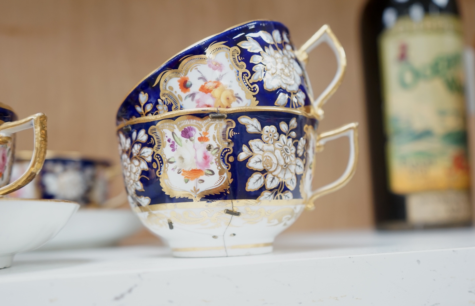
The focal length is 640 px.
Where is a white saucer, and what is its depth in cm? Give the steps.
Location: (95, 229)
Endpoints: (42, 246), (138, 219)
Size in the image = √((138 - 42)² + (246 - 219)²) = 100 px
Actual size ≈ 5.4 cm
Depth = focal length × actual size / size in the image = 640 × 5.4 / 100 = 34.6 cm
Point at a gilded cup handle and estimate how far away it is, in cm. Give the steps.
Location: (340, 62)
Endpoints: (322, 117), (324, 25)
Size in the image = √((324 - 322)² + (117 - 25)²) = 92 px
Actual size ≈ 4.4 cm
Depth = focal length × actual size / size in the image = 640 × 4.4 / 92 = 30.6 cm
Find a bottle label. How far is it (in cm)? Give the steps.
Location: (424, 104)
Endpoints: (422, 20), (426, 190)
Size in the image = √((426 - 422)² + (190 - 20)²) = 170 px
Actual size ≈ 10.6 cm
Depth = focal length × actual size / size in the image = 640 × 10.6 / 170 = 39.9 cm
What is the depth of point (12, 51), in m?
0.390
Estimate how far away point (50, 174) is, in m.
0.351
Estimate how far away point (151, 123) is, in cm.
26.3
